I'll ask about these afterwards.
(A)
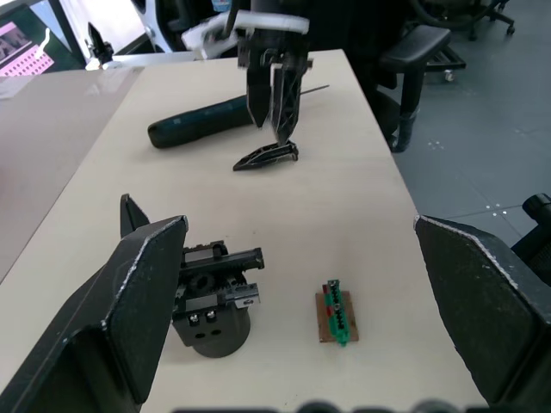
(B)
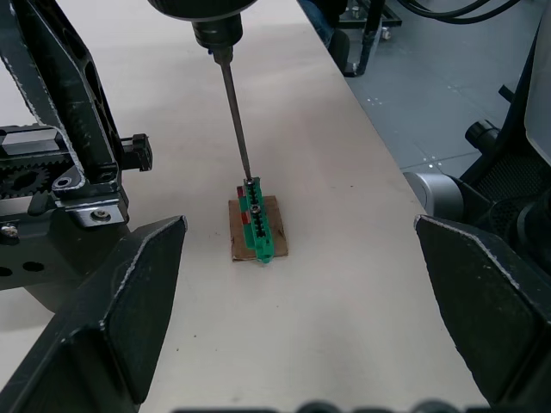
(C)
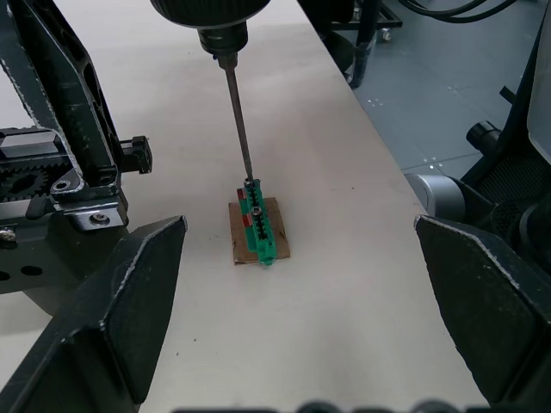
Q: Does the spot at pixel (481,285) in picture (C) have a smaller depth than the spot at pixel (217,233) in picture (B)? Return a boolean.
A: True
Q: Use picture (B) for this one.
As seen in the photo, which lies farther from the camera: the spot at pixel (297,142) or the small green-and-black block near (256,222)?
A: The spot at pixel (297,142).
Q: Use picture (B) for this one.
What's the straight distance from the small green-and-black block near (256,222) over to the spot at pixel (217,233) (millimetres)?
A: 25 mm.
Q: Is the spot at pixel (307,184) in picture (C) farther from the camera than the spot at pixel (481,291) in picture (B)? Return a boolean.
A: True
